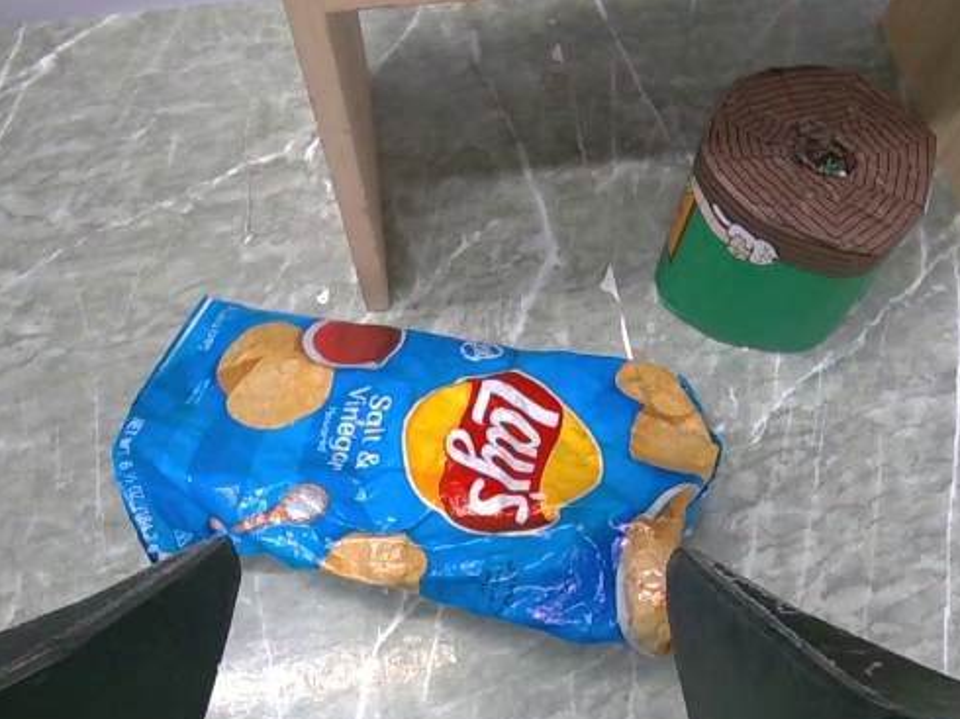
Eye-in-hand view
- The distance from the gripper fingertips to the blue chip bag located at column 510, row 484 is what (cm)? Reply in plain English.
- About 20.7 cm straight-line.
